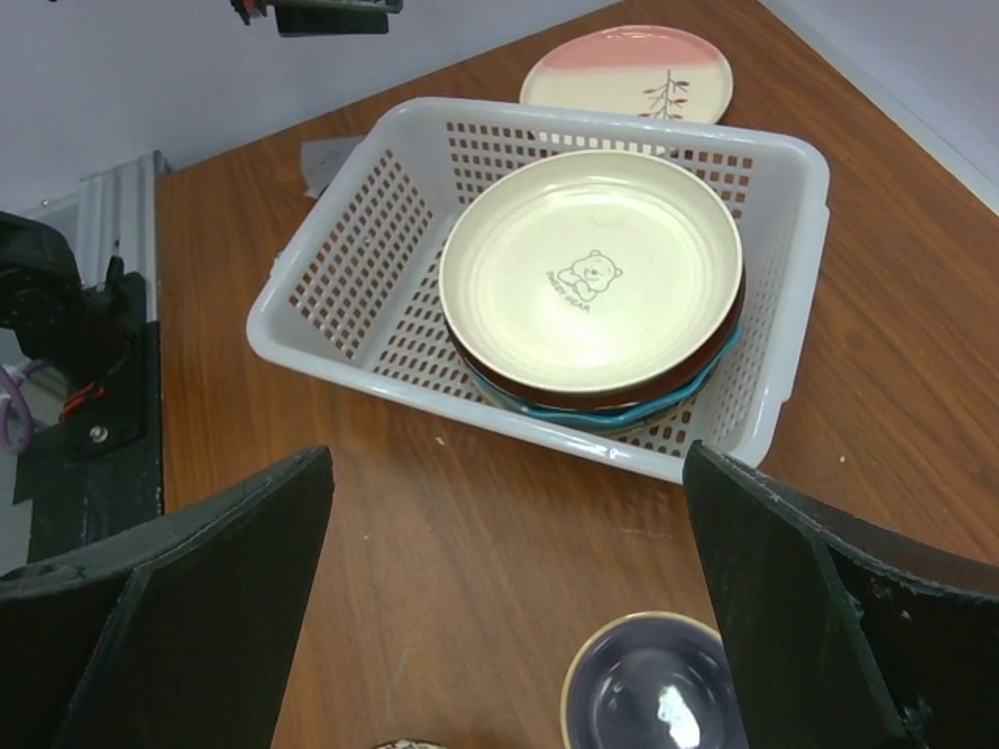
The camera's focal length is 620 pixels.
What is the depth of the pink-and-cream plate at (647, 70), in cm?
64.3
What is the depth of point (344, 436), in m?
0.487
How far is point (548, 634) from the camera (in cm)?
38.9
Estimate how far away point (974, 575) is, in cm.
7.0
